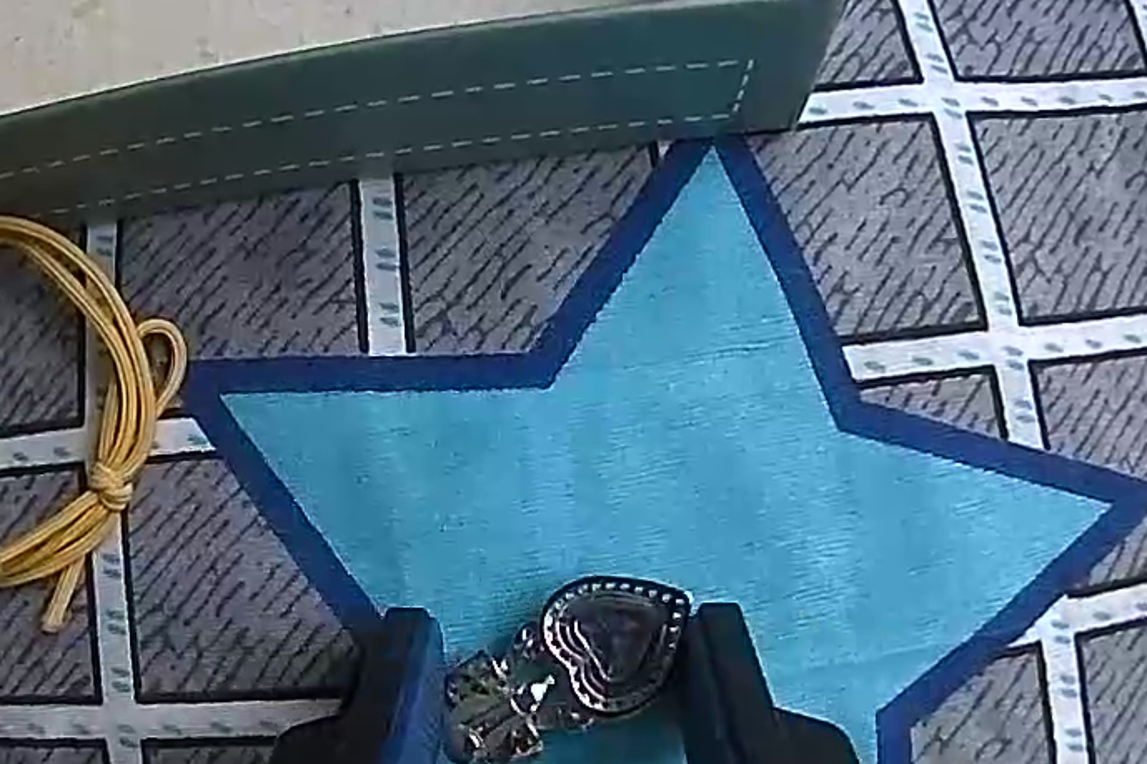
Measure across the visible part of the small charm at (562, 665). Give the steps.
True size ≈ 1.7 cm
Opposite edges: (540, 612), (589, 727)
Size in pixels = √((589 - 540)² + (727 - 612)²) = 125 px
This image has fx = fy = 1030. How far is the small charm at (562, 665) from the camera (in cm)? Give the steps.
Distance from the camera = focal length · true size / size in pixels = 1030 · 1.7 / 125 = 14.0 cm
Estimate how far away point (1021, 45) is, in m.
0.161
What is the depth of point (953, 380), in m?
0.148
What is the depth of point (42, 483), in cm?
14.5
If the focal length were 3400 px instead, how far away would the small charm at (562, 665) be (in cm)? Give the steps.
Distance from the camera = focal length · true size / size in pixels = 3400 · 1.7 / 125 = 46.2 cm
